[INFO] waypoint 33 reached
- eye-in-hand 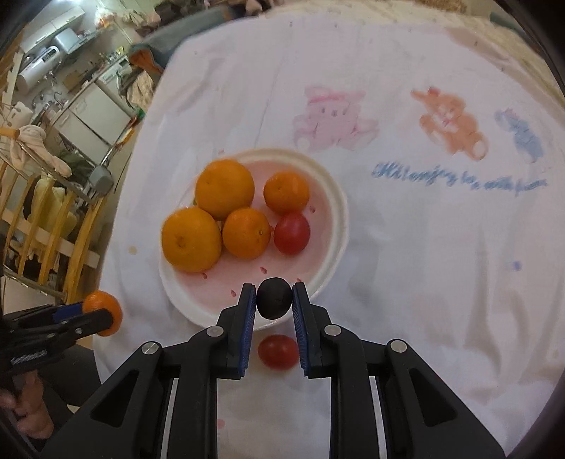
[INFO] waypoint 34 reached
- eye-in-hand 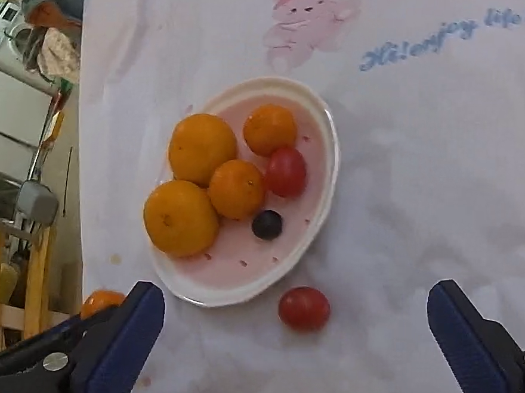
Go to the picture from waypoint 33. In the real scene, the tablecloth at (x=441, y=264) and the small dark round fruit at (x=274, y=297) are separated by 5.6 inches, point to point.
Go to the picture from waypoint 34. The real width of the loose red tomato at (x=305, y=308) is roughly 1.3 inches.
